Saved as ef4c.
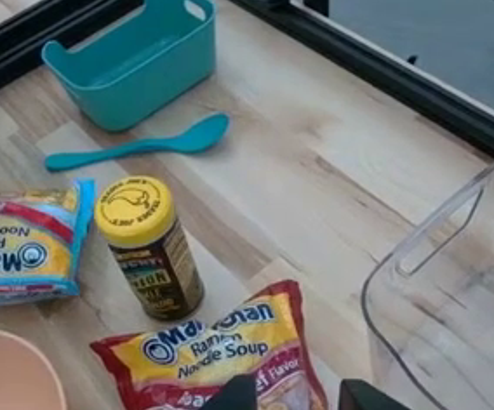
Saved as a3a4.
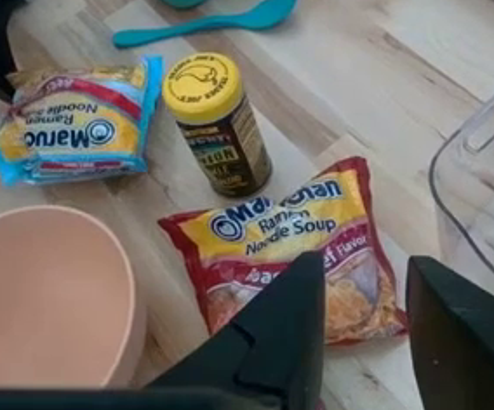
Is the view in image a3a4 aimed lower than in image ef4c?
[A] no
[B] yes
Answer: B
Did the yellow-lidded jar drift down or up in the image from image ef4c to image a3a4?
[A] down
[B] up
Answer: B
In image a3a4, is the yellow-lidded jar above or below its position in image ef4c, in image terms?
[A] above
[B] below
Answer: A
